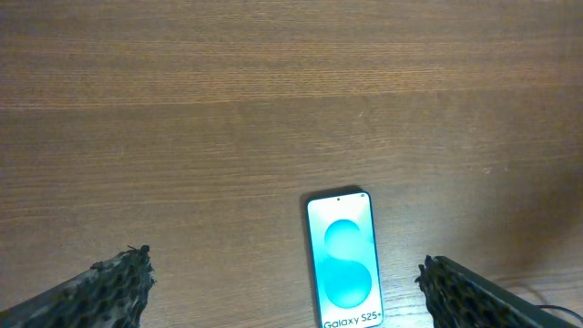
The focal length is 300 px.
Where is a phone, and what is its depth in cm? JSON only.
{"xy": [341, 227], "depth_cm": 32.9}
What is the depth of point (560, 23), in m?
0.389
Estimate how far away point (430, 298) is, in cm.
9.6
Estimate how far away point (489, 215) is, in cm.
37.3
